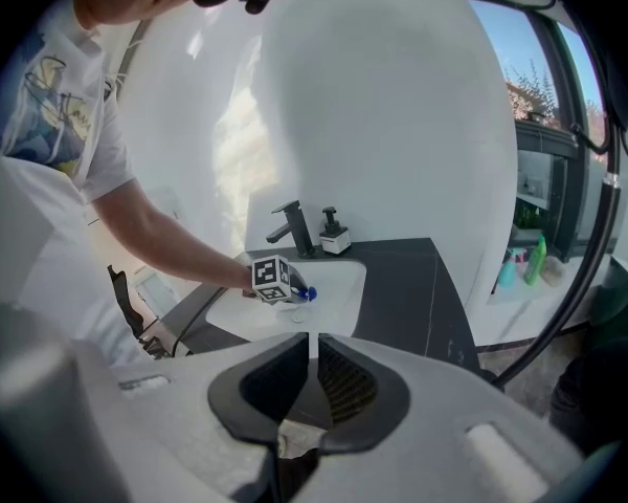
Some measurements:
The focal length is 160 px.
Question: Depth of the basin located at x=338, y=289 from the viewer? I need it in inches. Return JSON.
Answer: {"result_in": 17.4}

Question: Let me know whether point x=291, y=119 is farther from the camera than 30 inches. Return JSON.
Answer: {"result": false}

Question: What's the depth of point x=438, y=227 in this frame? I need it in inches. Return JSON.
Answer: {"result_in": 15.9}

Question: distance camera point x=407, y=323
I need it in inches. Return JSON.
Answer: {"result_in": 8.7}

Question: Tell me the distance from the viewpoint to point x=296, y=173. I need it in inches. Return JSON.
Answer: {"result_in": 19.0}

